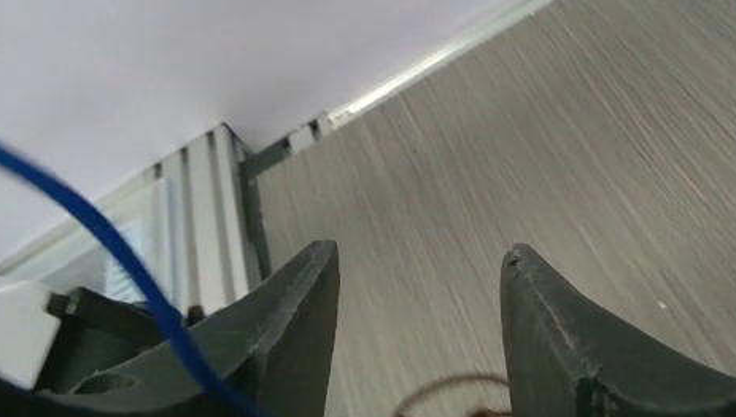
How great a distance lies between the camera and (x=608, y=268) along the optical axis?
1.217 feet

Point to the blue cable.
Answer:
(81, 212)

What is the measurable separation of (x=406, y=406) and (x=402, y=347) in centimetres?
3.6

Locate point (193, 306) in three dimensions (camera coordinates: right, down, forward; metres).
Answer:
(-0.127, 0.071, 0.523)

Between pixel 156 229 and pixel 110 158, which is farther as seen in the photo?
pixel 110 158

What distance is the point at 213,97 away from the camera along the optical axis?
62.8 cm

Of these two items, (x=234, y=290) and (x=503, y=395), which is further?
(x=234, y=290)

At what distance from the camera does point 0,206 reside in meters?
0.658

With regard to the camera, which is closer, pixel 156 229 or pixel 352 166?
pixel 352 166

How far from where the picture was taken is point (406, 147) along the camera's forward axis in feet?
1.668

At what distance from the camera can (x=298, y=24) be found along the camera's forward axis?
0.596 m

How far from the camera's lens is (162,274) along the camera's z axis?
558 millimetres

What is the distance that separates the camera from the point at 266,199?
0.557 meters

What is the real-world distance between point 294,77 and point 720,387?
1.927 feet

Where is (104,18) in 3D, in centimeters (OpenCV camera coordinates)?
(-20.7, -15.1, 55.5)

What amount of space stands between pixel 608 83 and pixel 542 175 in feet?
0.266

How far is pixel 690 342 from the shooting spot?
0.327 metres

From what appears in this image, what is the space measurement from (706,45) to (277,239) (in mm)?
328
